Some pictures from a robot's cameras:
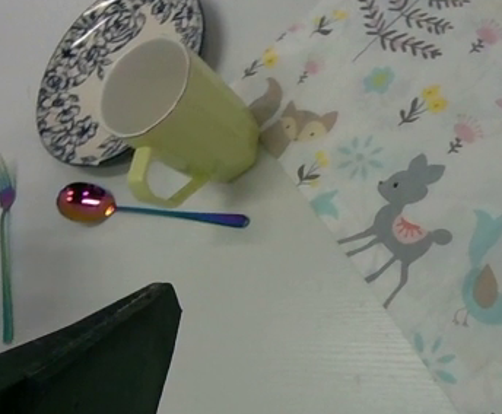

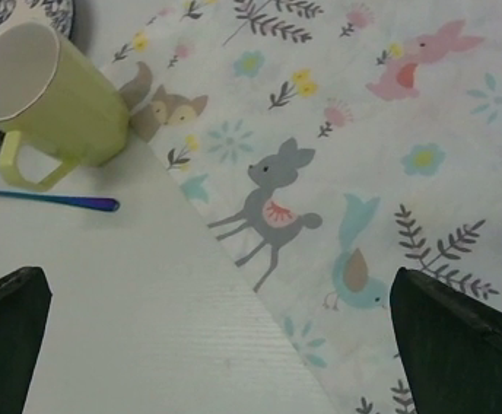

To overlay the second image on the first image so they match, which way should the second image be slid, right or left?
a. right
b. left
a
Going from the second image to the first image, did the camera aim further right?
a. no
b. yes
a
